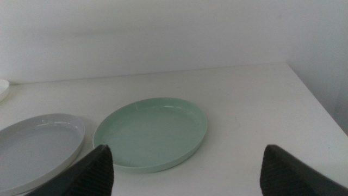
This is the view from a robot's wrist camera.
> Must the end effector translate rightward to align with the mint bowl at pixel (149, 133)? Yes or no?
No
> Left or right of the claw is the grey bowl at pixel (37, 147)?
Left
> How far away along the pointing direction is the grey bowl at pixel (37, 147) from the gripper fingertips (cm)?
25.2 cm
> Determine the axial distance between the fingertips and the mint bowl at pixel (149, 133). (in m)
0.263 m
